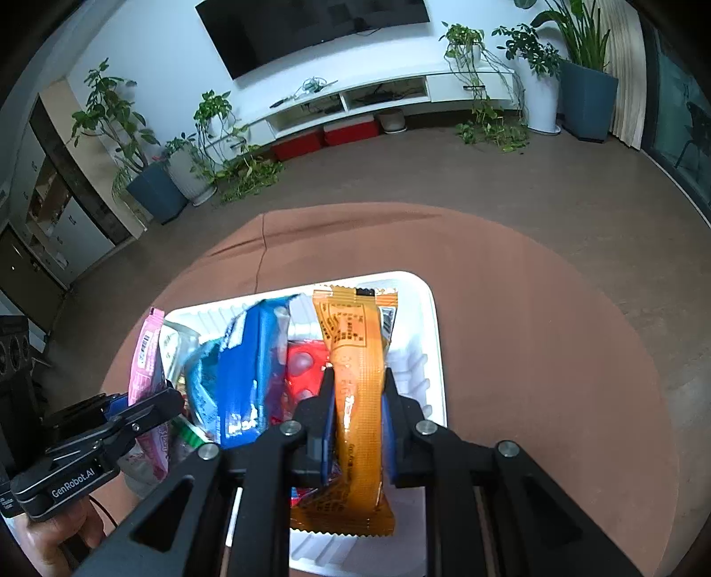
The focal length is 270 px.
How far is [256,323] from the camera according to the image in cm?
13.9

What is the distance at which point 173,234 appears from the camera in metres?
1.65

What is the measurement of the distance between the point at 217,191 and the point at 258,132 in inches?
24.14

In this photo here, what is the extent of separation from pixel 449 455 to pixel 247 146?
6.121ft

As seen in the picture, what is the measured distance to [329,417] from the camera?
0.08 meters

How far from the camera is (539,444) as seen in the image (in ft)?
0.38

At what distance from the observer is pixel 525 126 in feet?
3.67

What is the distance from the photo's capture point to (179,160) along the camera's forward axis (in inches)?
56.28

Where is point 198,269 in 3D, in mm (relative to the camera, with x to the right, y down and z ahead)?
(-214, -53, 321)

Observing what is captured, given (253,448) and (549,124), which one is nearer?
(253,448)

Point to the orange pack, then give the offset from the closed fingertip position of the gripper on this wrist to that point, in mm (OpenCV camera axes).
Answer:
(355, 399), offset (-2, -3, -32)

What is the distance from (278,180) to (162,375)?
1.61 metres

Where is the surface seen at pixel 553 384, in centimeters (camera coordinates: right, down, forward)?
(12.0, 4.7, 13.0)

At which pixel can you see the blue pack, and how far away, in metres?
[242,377], 0.124 metres

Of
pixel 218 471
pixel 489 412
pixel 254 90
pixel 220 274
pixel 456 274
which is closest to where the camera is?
pixel 218 471

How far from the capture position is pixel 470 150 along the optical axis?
1.13m

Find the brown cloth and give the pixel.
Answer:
(533, 355)

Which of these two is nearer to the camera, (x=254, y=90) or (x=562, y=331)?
(x=562, y=331)

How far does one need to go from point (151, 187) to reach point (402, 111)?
6.179 ft

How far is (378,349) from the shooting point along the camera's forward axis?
0.11m
